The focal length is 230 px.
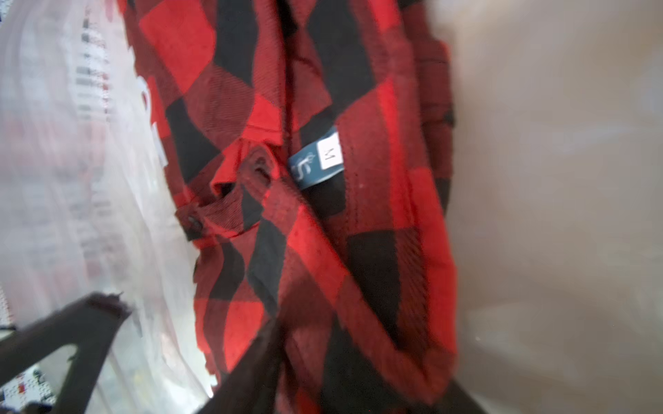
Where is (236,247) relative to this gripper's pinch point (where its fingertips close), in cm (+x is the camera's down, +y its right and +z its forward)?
(-2.6, -5.9, 4.5)

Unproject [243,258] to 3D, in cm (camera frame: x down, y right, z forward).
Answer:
(3.0, -5.1, 13.4)

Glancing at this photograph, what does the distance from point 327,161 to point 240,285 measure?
3.50 inches

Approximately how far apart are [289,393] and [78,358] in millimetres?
96

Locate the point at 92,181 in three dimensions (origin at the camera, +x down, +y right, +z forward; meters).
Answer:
(-0.065, -0.765, 0.735)

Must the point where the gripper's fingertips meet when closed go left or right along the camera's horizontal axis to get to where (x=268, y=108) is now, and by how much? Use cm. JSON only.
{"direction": "left", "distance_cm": 2.9}

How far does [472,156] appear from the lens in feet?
0.248

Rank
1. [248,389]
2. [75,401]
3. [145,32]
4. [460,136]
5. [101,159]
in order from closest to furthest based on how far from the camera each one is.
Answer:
[248,389] → [460,136] → [75,401] → [145,32] → [101,159]

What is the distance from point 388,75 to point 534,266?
0.225 feet

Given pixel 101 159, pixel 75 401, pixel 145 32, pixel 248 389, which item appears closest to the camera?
pixel 248 389

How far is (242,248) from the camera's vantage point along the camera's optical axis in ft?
0.442

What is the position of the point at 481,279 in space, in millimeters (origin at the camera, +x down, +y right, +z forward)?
(24, 51, 79)

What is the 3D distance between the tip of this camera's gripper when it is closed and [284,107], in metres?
0.093

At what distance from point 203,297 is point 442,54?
0.178 metres

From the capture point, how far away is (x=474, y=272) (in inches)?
3.16

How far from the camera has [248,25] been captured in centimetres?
10.1

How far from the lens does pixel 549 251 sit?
0.218ft

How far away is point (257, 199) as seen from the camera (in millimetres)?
118

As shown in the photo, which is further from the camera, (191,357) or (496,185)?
(191,357)

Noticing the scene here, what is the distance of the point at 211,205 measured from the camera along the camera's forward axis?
145 millimetres

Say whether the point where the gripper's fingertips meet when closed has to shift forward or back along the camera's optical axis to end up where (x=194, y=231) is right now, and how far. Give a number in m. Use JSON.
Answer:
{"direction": "forward", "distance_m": 0.069}

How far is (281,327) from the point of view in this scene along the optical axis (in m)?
0.086

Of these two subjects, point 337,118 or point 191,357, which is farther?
point 191,357

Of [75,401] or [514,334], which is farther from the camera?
[75,401]

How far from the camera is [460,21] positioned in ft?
0.238

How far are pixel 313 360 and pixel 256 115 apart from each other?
98 millimetres
